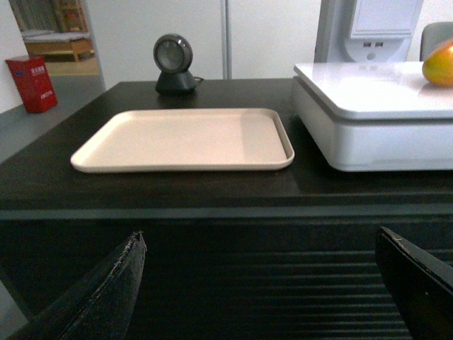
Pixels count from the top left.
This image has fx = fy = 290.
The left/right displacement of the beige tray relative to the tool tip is 6 centimetres to the left.
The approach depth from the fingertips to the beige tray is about 36 centimetres.
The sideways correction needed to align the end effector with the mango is 25 centimetres to the right.
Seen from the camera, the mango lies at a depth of 36 centimetres.
